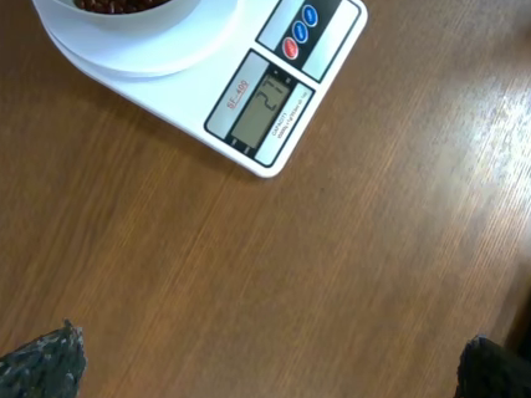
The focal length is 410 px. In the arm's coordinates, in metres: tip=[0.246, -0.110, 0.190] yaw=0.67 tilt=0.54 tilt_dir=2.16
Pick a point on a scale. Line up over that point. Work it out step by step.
Scale: at (229, 64)
Where the gripper would land: (262, 282)
Error right in the image ≈ -0.026 m
Error up in the image ≈ 0.154 m
Image right, in the arm's axes = (cos(yaw), sin(yaw)) = (cos(0.67), sin(0.67)) = (0.784, 0.621)
Image up, in the arm's axes = (-sin(yaw), cos(yaw)) = (-0.621, 0.784)
Move = error right × image right + error up × image up = -0.026 × (0.784, 0.621) + 0.154 × (-0.621, 0.784) = (-0.116, 0.105) m
Goal = tip + move = (0.246, -0.110) + (-0.116, 0.105) = (0.130, -0.005) m
Distance to move = √((-0.116)² + 0.105²) = 0.156 m
Lined up before the move (within 0.02 m)? 0.156 ≥ 0.02, so no
